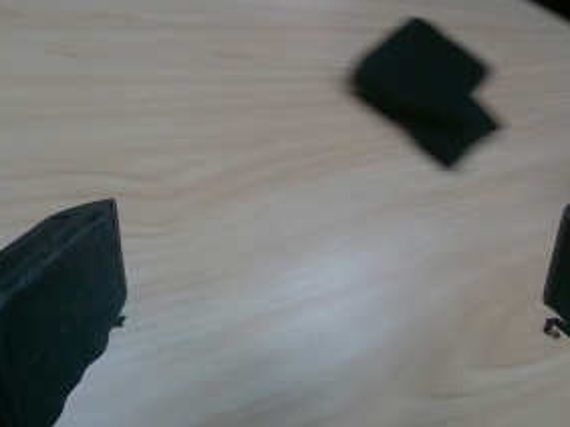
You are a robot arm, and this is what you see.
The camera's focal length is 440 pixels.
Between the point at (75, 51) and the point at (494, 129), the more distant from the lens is the point at (494, 129).
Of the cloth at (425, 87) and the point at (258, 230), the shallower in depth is the point at (258, 230).
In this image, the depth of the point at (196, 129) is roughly 21.7 centimetres.
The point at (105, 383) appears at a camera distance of 12.4 centimetres.
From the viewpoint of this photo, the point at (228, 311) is 14.9 centimetres away.
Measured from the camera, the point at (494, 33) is 45.9 centimetres away.
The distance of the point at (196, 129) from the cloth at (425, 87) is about 14.8 centimetres.
